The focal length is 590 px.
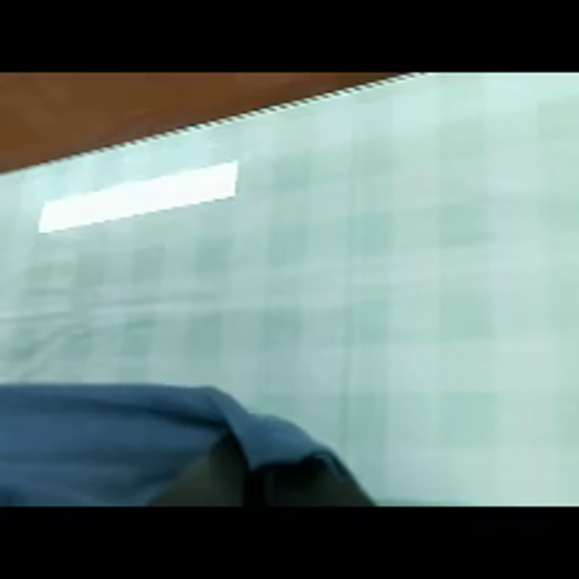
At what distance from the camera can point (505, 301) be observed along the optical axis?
451 millimetres

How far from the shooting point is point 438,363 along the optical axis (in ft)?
1.505

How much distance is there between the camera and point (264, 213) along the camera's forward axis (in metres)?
0.579

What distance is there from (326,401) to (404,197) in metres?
0.191

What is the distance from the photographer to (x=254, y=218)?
582 mm

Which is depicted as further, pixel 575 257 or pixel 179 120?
pixel 179 120

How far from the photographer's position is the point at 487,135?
1.649ft

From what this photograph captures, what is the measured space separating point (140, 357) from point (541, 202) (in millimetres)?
380

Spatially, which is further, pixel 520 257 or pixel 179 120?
pixel 179 120

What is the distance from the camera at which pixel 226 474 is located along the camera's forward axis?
0.149 m

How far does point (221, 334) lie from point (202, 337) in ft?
0.064

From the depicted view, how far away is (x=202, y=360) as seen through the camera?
1.817 ft

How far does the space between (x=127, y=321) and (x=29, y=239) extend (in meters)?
0.206

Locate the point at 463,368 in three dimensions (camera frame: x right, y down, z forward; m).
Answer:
(0.161, 0.035, 0.448)

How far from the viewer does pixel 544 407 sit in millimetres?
415

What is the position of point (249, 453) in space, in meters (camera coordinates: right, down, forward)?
(-0.001, 0.038, 0.172)

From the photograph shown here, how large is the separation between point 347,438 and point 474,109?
30.4 centimetres

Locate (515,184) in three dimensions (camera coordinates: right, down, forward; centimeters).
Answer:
(21.2, -11.0, 47.8)

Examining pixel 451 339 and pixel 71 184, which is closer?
pixel 451 339

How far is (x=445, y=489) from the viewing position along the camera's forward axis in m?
0.425

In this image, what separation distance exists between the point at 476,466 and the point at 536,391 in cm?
6.8
